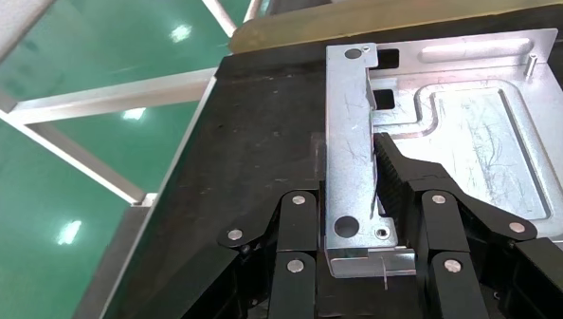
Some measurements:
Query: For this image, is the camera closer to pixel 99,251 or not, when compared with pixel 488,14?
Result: No.
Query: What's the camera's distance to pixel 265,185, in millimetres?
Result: 244
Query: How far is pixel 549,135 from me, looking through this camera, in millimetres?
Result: 176
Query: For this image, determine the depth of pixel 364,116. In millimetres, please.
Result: 172
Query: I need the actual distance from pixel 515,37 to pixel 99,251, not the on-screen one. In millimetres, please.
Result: 962
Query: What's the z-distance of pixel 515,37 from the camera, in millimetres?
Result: 193
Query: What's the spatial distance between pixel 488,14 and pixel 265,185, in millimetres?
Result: 170
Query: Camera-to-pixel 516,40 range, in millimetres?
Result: 193
